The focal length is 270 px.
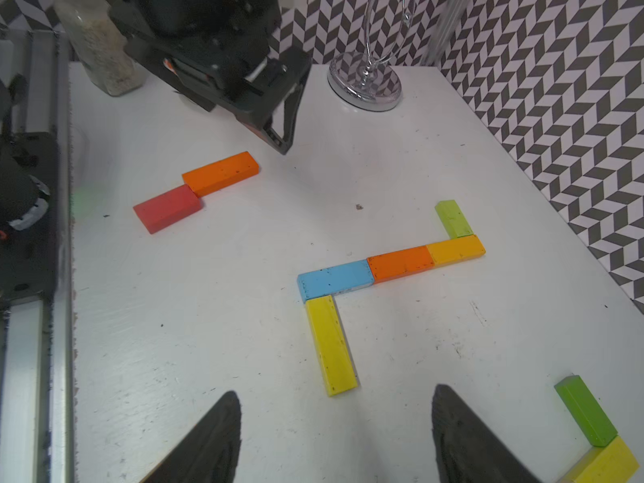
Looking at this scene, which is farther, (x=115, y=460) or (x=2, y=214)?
(x=2, y=214)

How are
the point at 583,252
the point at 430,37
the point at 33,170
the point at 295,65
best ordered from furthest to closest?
the point at 430,37
the point at 583,252
the point at 33,170
the point at 295,65

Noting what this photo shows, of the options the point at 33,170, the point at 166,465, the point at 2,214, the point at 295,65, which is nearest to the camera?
the point at 166,465

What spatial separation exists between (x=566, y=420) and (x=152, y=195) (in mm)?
533

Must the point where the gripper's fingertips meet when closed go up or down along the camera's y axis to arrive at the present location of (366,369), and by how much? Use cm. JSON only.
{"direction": "down", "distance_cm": 7.0}

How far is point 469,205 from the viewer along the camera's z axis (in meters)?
0.46

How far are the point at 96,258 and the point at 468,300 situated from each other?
0.43 meters

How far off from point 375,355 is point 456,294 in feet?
0.48

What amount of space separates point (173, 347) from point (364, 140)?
40.4 centimetres

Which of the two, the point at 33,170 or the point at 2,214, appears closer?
the point at 2,214

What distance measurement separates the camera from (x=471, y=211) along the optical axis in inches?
17.68

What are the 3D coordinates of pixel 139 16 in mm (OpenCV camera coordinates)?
(-111, -127, 165)

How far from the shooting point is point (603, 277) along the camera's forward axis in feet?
1.48

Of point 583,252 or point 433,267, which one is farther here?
point 583,252

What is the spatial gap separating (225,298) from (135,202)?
15.4 cm

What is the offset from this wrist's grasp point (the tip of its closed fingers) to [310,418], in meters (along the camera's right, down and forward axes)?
(-0.014, 0.098, 0.150)

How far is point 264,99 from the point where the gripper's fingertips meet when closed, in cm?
16.6

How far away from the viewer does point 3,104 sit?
0.20m

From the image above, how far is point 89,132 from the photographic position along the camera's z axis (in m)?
0.34

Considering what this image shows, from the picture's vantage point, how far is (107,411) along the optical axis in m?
0.21

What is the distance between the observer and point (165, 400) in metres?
0.22

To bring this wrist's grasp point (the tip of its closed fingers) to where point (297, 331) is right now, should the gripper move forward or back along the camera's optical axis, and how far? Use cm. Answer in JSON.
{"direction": "forward", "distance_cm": 18.8}

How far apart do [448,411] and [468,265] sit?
351 millimetres

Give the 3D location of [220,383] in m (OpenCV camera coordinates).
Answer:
(-0.092, 0.120, 0.239)

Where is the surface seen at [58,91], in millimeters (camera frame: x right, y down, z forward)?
(-356, -188, 362)

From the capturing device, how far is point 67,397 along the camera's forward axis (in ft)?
0.68

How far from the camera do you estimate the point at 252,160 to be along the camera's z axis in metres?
0.37
